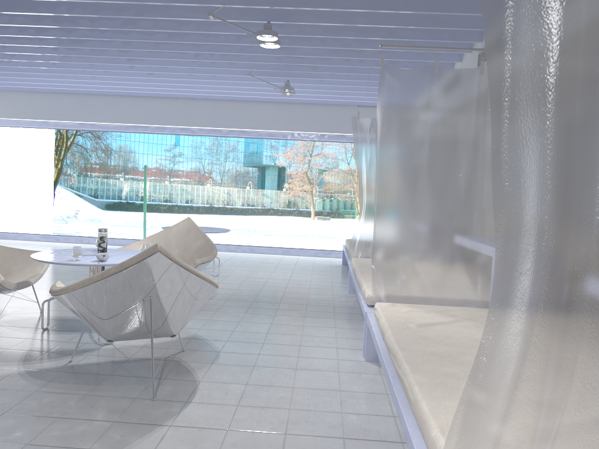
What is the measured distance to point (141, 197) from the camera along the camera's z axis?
10233 mm

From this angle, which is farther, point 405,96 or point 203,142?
point 203,142

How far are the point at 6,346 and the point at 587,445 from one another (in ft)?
10.6

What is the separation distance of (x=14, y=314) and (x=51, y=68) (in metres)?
3.88

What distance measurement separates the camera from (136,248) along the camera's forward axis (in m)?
4.66

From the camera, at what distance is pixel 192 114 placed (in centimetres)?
831

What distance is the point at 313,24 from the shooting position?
15.3 feet

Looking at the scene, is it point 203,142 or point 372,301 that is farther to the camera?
point 203,142

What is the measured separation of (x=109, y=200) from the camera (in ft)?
33.7

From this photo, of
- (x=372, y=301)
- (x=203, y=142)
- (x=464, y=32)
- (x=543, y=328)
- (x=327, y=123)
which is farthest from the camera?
(x=203, y=142)

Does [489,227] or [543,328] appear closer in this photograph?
[543,328]

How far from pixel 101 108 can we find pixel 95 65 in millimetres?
1935

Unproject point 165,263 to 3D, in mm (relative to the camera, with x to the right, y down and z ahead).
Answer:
(-654, 192, 2529)

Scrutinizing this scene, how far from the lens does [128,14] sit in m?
4.40

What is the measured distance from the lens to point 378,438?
7.32ft

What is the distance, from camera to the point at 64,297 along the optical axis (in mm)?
2587

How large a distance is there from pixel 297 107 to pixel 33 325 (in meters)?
5.54

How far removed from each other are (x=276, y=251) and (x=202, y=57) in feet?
12.0

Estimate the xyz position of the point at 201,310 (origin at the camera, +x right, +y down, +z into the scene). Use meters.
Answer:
(-0.83, 0.73, 4.41)

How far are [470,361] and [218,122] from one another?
6881 mm

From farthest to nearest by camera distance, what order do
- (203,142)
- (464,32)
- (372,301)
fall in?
(203,142), (464,32), (372,301)

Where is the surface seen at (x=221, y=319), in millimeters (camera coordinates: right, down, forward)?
(-617, 756, 4128)

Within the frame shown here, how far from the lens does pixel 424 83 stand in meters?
3.20
